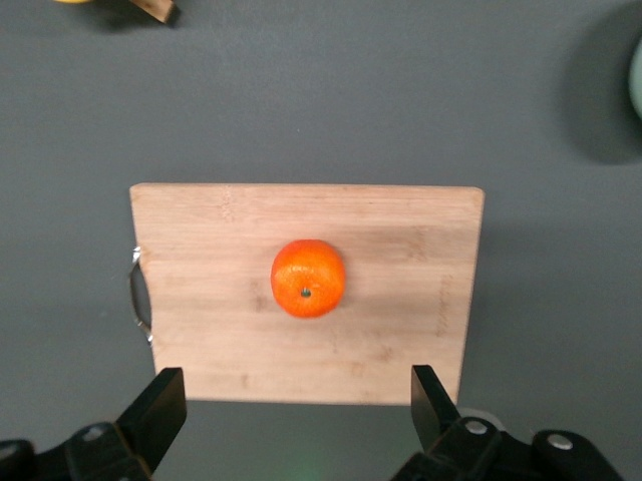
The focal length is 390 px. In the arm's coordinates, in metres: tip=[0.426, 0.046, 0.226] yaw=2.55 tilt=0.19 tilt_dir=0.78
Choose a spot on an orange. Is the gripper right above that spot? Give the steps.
Orange: at (308, 271)
Spot straight below the gripper: (318, 263)
Error right in the picture: about -0.009 m
Error up in the picture: about -0.005 m
Picture right, in the arm's axes = (cos(yaw), sin(yaw)) = (cos(2.55), sin(2.55)) = (-0.830, 0.558)
Picture up, in the arm's axes = (-sin(yaw), cos(yaw)) = (-0.558, -0.830)
Move = error right * picture right + error up * picture up = -0.009 * (-0.830, 0.558) + (-0.005) * (-0.558, -0.830) = (0.010, -0.001) m
Target = tip + move = (0.426, 0.046) + (0.010, -0.001) = (0.436, 0.045) m
Length of the move = sqrt(0.010^2 + (-0.001)^2) = 0.010 m
Lined up (within 0.02 m)? 0.010 < 0.02, so yes
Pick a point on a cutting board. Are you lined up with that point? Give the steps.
Cutting board: at (211, 239)
Spot straight below the gripper: (318, 263)
Error right in the picture: about -0.108 m
Error up in the picture: about 0.008 m
Picture right, in the arm's axes = (cos(yaw), sin(yaw)) = (cos(2.55), sin(2.55)) = (-0.830, 0.558)
Picture up, in the arm's axes = (-sin(yaw), cos(yaw)) = (-0.558, -0.830)
Move = error right * picture right + error up * picture up = -0.108 * (-0.830, 0.558) + 0.008 * (-0.558, -0.830) = (0.085, -0.067) m
Target = tip + move = (0.426, 0.046) + (0.085, -0.067) = (0.511, -0.021) m
Length of the move = sqrt(0.085^2 + (-0.067)^2) = 0.108 m
Lined up (within 0.02 m)? 0.108 >= 0.02, so no
